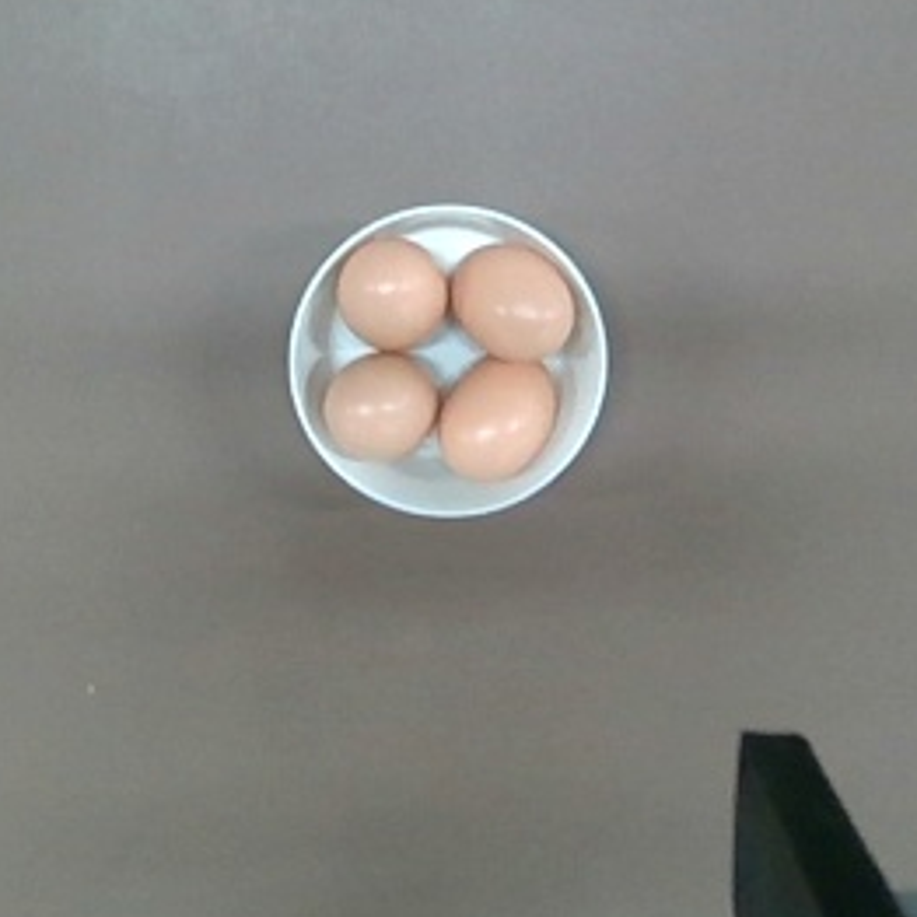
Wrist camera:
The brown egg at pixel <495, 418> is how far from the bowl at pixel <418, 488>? 1.7 in
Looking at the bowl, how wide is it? 4.8 in
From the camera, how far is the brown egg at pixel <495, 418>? 20.1 in
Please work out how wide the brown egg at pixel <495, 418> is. 1.6 in
